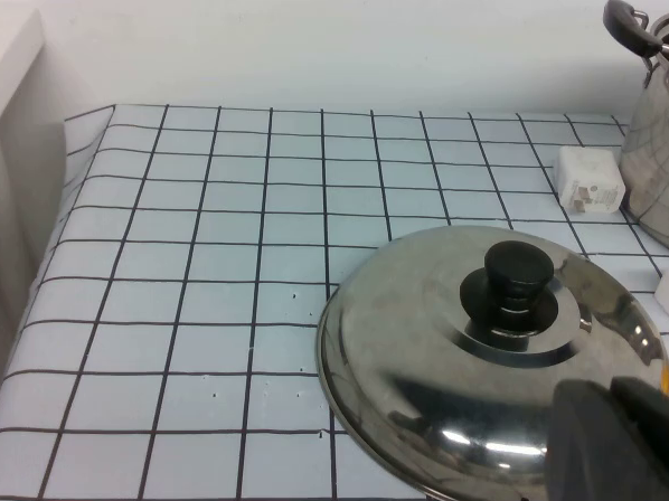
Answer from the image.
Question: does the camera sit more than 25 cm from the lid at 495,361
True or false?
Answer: True

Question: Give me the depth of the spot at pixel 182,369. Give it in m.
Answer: ~0.415 m

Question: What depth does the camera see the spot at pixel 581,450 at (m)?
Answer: ~0.090 m

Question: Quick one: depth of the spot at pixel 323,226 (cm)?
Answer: ~53.5 cm

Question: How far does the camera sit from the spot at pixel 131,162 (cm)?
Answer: ~59.4 cm

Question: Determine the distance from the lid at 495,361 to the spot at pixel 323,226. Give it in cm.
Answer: ~20.2 cm

